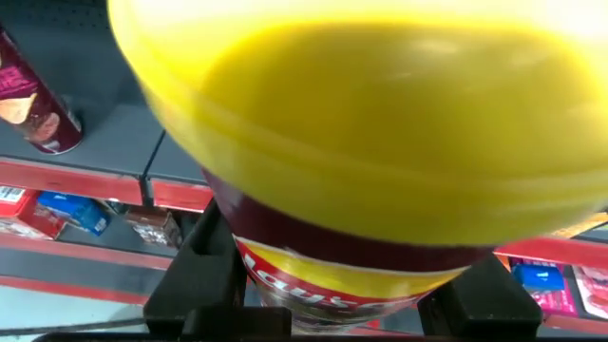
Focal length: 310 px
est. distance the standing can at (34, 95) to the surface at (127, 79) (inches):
5.7
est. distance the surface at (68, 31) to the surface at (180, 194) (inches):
16.1
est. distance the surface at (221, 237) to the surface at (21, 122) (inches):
17.1
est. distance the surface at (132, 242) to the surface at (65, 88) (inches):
17.3
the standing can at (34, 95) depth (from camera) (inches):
14.8
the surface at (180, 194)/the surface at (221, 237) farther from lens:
surface at (180, 194)
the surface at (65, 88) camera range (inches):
19.6
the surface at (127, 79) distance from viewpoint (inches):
19.8
